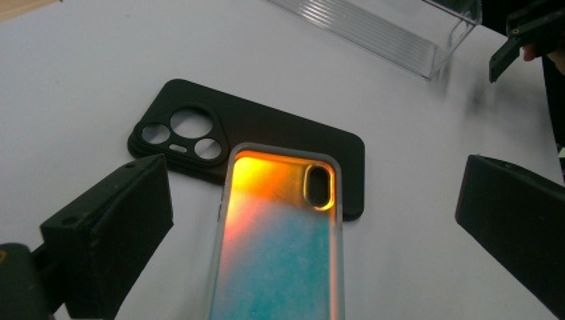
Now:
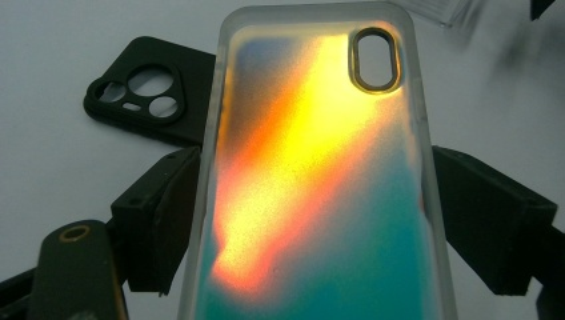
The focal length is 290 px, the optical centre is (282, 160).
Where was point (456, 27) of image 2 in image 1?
[434, 81]
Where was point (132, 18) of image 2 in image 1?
[159, 59]
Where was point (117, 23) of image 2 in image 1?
[145, 63]
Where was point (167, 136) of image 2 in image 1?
[212, 177]
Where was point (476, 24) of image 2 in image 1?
[448, 78]
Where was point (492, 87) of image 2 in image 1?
[467, 131]
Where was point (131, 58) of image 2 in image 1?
[169, 100]
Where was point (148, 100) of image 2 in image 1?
[192, 142]
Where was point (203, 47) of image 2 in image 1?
[229, 90]
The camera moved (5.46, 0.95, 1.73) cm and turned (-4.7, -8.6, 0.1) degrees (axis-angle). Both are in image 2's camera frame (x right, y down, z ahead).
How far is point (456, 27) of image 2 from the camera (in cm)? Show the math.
In image 1: (434, 81)
Lens distortion: small
Corrected for the turn = (434, 81) rotated by (4.7, 8.6, -0.1) degrees = (500, 45)
Shift in x = 500 - 456 = 44 px
Pixels from centre = 500 - 282 = 218 px
Depth = (focal length × move right - pixels from centre × move ahead) / shift = (290 × 5.46 - 218 × 1.73) / 44 = (1583.4 - 377.14) / 44 = 1206.26 / 44 = 27.4 cm
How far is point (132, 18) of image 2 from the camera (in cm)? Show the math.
In image 1: (159, 59)
Lens distortion: small
Corrected for the turn = (159, 59) rotated by (4.7, 8.6, -0.1) degrees = (204, 38)
Shift in x = 204 - 132 = 72 px
Pixels from centre = 204 - 282 = -78 px
Depth = (focal length × move right - pixels from centre × move ahead) / shift = (290 × 5.46 - (-78) × 1.73) / 72 = (1583.4 - (-134.94)) / 72 = 1718.34 / 72 = 23.9 cm
